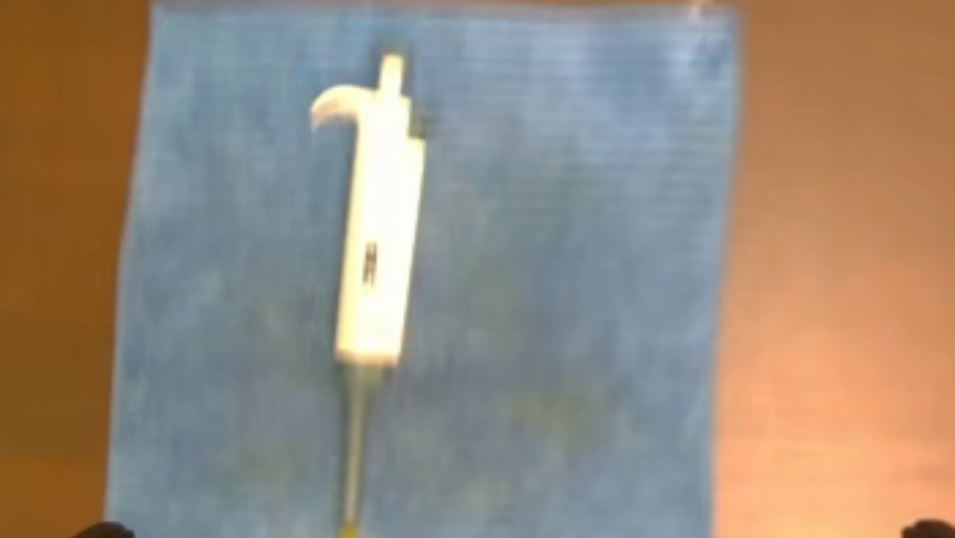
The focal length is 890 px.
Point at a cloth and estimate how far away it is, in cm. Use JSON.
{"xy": [541, 430], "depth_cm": 41.6}
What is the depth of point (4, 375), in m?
0.432
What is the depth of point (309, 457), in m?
0.421
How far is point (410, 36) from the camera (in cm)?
43.2
